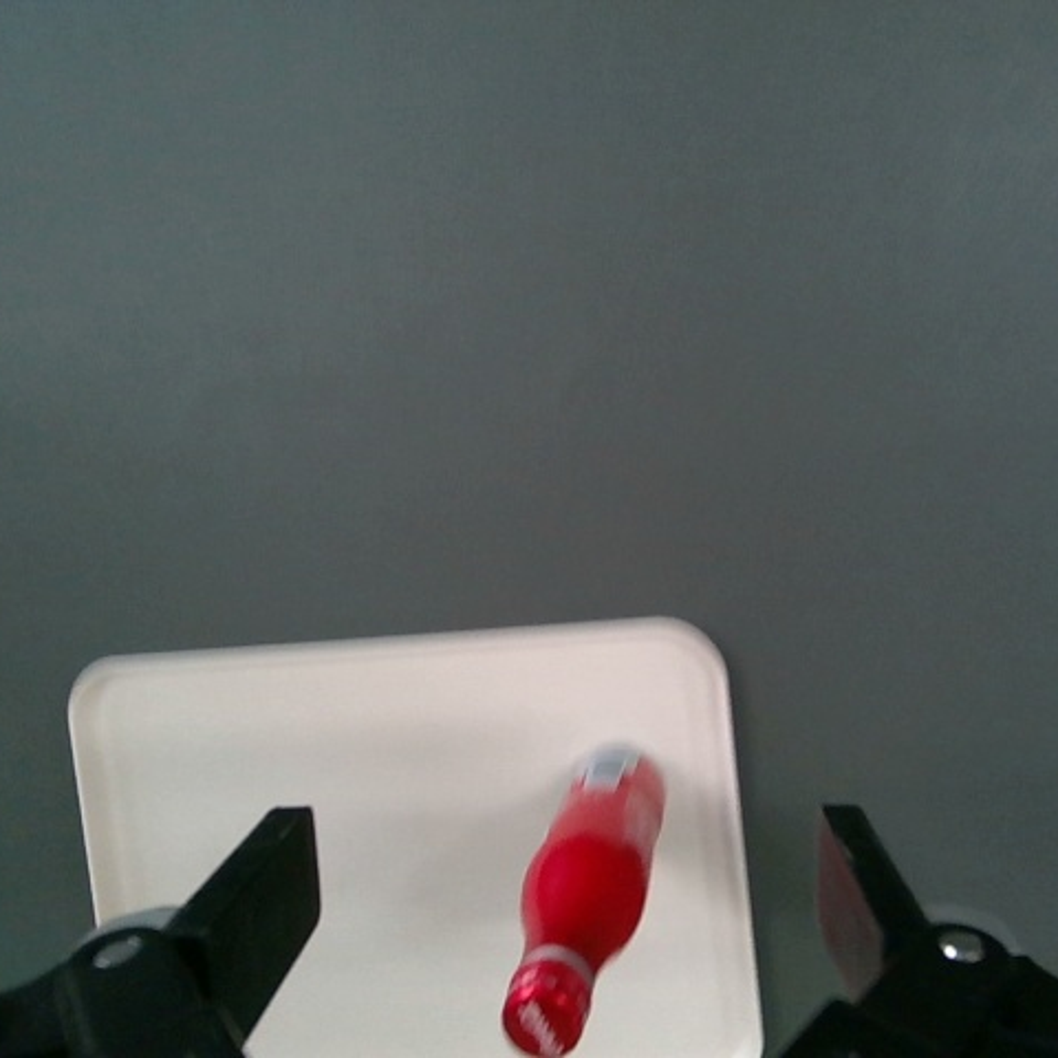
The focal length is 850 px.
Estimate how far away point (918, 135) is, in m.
0.393
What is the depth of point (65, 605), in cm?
47.7
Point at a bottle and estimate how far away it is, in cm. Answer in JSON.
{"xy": [589, 871], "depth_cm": 33.7}
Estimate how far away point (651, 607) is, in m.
0.437
